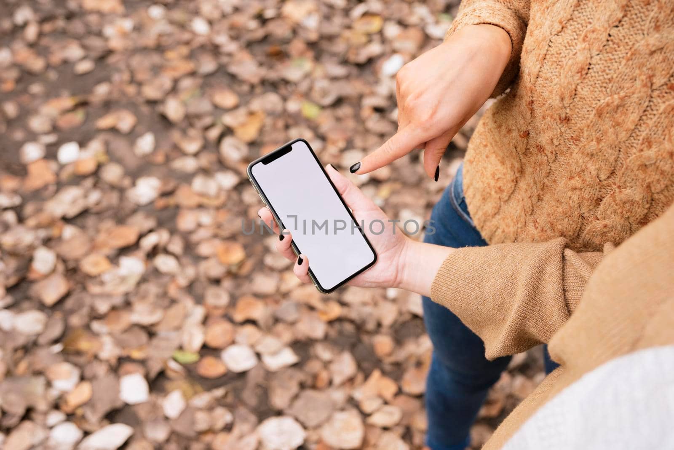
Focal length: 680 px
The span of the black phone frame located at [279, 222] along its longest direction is six inches.
